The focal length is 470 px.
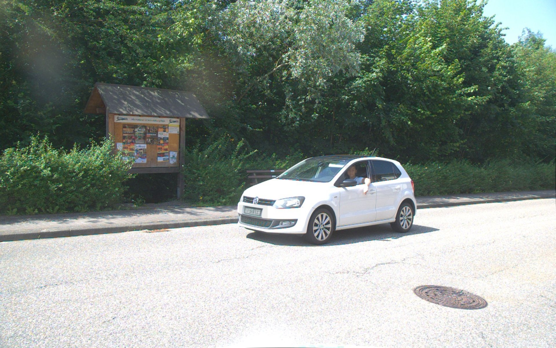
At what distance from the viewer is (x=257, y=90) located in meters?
18.0

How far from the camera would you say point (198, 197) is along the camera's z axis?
11693 millimetres

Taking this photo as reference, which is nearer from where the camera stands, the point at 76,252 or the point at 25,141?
the point at 76,252

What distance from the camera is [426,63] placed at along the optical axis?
1701cm

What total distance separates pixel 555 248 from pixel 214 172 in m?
7.43

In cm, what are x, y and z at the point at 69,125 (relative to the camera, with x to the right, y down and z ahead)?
(-518, -106, 1136)

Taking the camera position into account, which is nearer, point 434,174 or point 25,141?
point 25,141

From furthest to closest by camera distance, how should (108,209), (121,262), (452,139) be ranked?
(452,139), (108,209), (121,262)

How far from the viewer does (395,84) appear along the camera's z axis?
17.2 meters

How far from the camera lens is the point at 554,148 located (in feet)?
113

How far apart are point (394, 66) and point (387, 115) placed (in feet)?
5.64

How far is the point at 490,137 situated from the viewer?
2580cm

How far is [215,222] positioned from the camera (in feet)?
31.2

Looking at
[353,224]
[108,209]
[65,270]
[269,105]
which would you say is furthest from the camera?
[269,105]

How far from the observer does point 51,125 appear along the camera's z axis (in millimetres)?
10897

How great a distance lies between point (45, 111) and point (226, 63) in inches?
271

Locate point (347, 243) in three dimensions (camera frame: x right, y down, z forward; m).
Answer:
(1.07, 1.14, 7.76)

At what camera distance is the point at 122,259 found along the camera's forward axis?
604cm

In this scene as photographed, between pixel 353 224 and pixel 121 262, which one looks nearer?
pixel 121 262

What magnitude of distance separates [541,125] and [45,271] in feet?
106

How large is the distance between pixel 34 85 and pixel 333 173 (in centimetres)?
670

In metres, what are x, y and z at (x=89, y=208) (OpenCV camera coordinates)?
(-3.84, 0.71, 9.32)

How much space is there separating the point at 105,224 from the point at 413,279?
5.27 metres
